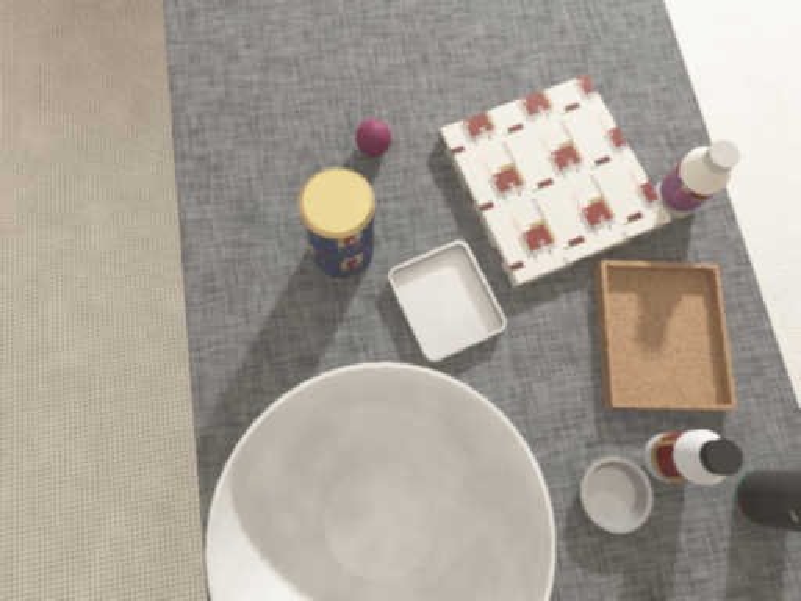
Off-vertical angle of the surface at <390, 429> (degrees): 44
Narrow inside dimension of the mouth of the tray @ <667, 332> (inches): 4.5
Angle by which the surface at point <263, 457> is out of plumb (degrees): 24
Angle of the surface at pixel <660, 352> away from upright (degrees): 90
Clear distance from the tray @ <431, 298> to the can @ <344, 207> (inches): 0.9
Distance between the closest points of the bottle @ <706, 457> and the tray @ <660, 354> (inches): 0.9
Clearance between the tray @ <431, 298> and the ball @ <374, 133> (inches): 4.8
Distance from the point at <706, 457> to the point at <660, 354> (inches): 5.6
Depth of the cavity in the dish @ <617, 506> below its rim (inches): 0.6
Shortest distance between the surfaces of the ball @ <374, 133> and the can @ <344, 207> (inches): 2.8
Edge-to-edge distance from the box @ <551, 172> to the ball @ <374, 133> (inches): 2.1
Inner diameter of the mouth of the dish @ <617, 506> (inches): 2.3
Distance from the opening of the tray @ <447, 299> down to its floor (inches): 0.5
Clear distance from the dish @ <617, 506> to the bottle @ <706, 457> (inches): 0.5
